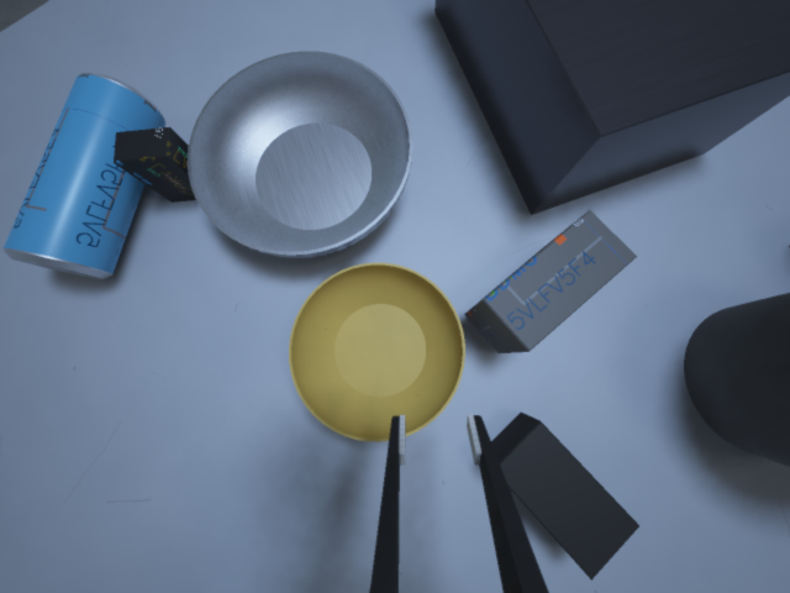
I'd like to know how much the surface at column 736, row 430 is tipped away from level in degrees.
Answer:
85
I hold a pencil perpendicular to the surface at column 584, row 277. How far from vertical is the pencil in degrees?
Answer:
0
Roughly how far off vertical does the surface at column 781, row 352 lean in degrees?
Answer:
4
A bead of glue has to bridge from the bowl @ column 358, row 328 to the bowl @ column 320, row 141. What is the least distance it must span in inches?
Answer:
0.5
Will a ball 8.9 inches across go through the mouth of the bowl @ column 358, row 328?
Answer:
no
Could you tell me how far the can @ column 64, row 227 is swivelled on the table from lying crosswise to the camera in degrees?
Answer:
79
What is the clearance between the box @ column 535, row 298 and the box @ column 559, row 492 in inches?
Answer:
1.6
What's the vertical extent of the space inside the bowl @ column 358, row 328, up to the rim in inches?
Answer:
1.2
